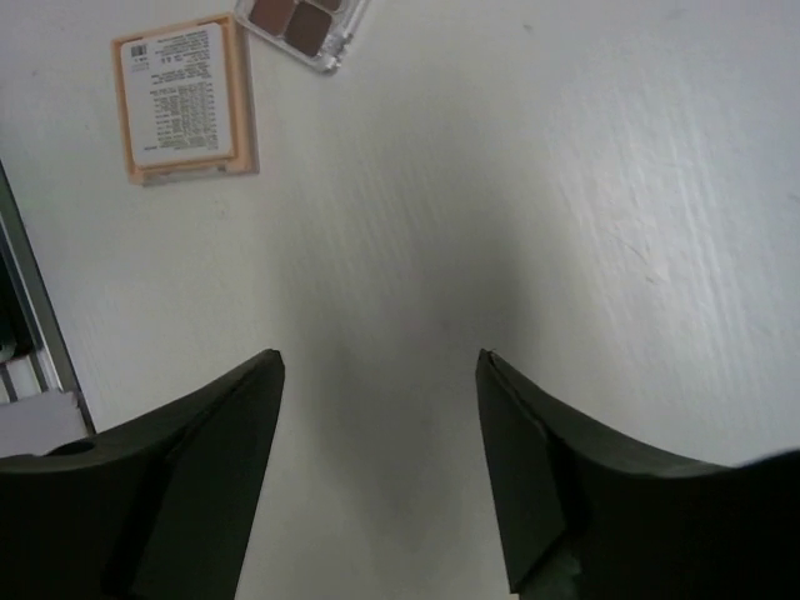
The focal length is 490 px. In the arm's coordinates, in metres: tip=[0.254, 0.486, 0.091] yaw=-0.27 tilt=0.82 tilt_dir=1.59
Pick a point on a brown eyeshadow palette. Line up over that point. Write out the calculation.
Brown eyeshadow palette: at (315, 30)
Spot straight below the gripper: (434, 328)
Offset right in the image ≈ -0.052 m
Offset up in the image ≈ 0.129 m
Image right, in the arm's axes = (cos(yaw), sin(yaw)) = (cos(-0.27), sin(-0.27)) = (0.964, -0.267)
Image up, in the arm's axes = (-sin(yaw), cos(yaw)) = (0.267, 0.964)
Move = offset right × image right + offset up × image up = -0.052 × (0.964, -0.267) + 0.129 × (0.267, 0.964) = (-0.016, 0.138) m
Goal = tip + move = (0.254, 0.486) + (-0.016, 0.138) = (0.238, 0.624) m
Distance to move = √((-0.016)² + 0.138²) = 0.139 m
Lined up before moving (within 0.02 m)? 0.139 ≥ 0.02, so no
